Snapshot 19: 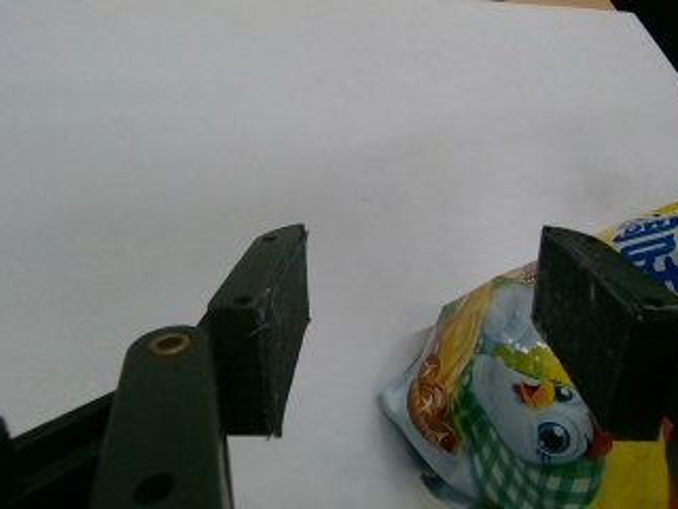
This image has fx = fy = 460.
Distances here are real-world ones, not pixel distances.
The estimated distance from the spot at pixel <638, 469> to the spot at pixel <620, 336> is 79 millimetres.
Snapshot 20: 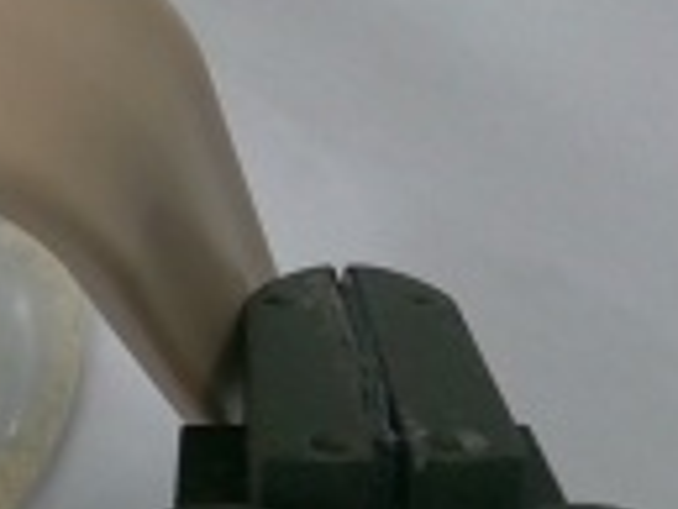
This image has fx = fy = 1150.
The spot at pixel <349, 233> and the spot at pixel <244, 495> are 78 millimetres apart.
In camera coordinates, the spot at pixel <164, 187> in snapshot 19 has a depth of 219 millimetres.
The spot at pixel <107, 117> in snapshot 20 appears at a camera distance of 66 millimetres.
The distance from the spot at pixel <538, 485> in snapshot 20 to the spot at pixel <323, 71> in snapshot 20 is 100 millimetres.
